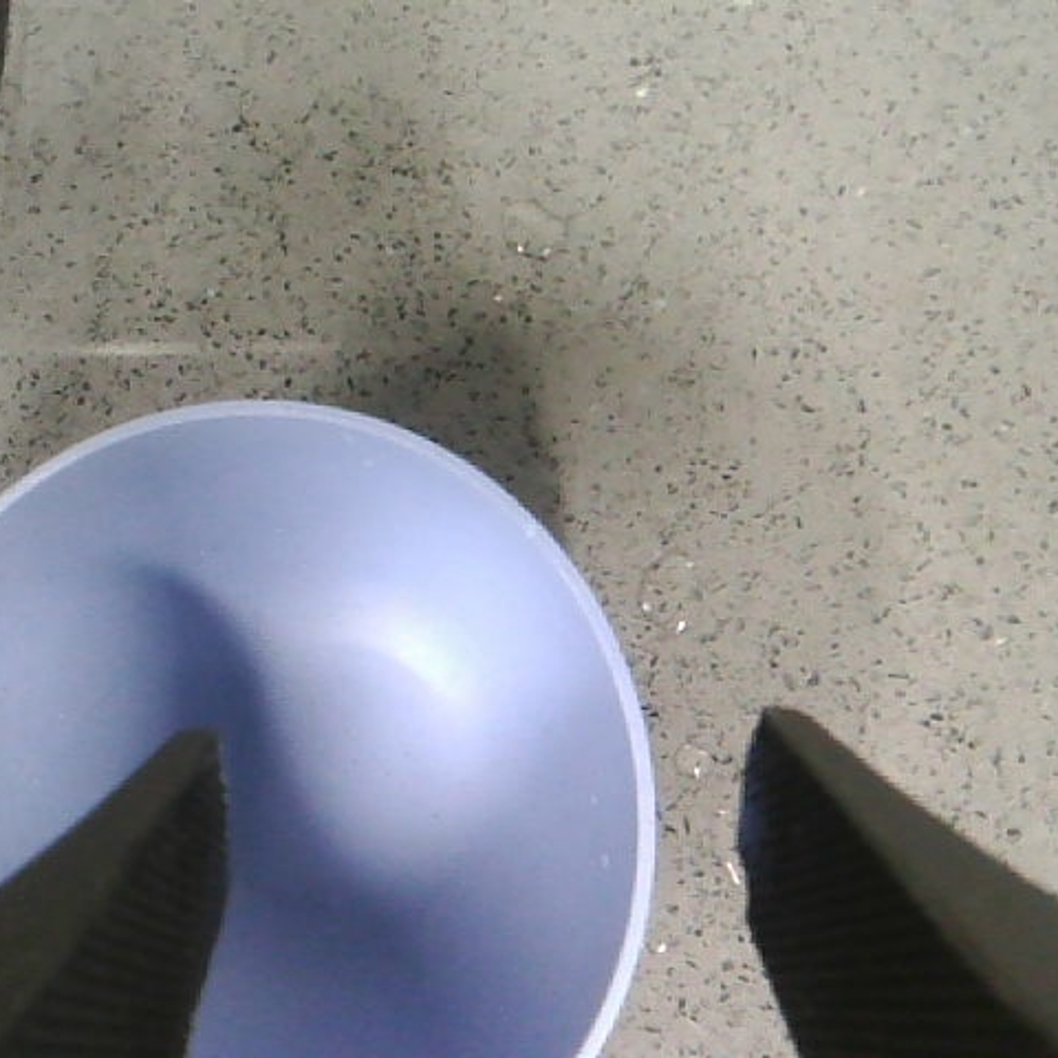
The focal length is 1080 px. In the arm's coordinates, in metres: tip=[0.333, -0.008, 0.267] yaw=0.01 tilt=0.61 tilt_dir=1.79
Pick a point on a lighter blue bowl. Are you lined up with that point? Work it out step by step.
Lighter blue bowl: pixel (289, 578)
Going straight down, the gripper lands at: (569, 783)
Error right in the image ≈ -0.066 m
Error up in the image ≈ 0.048 m
Image right, in the arm's axes = (cos(yaw), sin(yaw)) = (cos(0.01), sin(0.01)) = (1.000, 0.010)
Image up, in the arm's axes = (-sin(yaw), cos(yaw)) = (-0.010, 1.000)
Move = error right × image right + error up × image up = -0.066 × (1.000, 0.010) + 0.048 × (-0.010, 1.000) = (-0.066, 0.047) m
Goal = tip + move = (0.333, -0.008) + (-0.066, 0.047) = (0.267, 0.039) m
Length of the move = √((-0.066)² + 0.047²) = 0.081 m
Lined up (within 0.02 m)? 0.081 ≥ 0.02, so no
